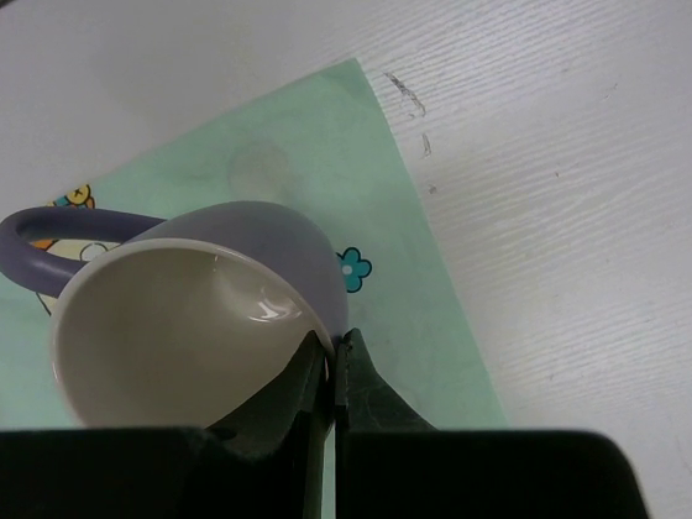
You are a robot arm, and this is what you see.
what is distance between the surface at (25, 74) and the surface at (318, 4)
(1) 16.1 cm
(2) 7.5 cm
1

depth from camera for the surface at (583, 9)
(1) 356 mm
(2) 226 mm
2

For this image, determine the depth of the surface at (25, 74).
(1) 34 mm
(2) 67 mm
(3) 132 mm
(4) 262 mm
4

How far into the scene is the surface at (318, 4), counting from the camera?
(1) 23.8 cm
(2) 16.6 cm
1

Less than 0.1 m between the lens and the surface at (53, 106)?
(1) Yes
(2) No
2

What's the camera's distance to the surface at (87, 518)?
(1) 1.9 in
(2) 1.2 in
2

